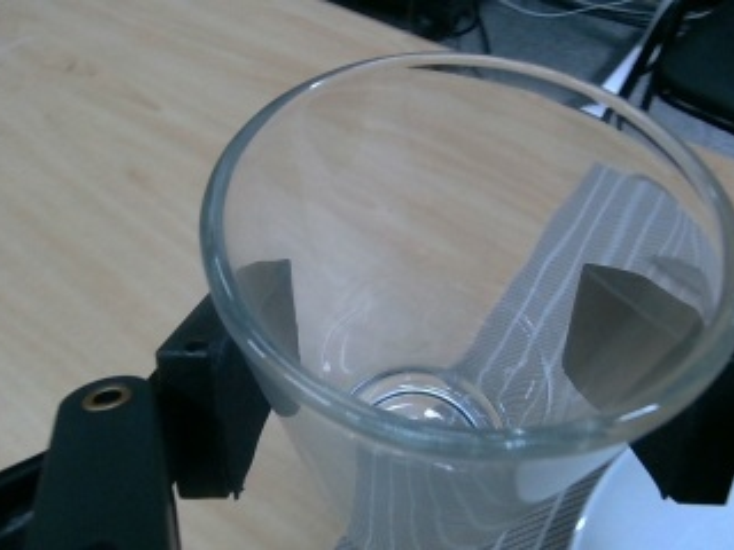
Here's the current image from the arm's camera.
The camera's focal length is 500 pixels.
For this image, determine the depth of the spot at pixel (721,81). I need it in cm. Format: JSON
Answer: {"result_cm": 70.5}
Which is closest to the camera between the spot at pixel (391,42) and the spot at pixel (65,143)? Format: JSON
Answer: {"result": "spot at pixel (65,143)"}
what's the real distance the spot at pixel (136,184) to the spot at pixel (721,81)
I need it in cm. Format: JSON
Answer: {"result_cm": 80.2}
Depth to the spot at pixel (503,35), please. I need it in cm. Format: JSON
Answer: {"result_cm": 147.9}
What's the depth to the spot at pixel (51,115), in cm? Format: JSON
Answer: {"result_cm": 34.0}
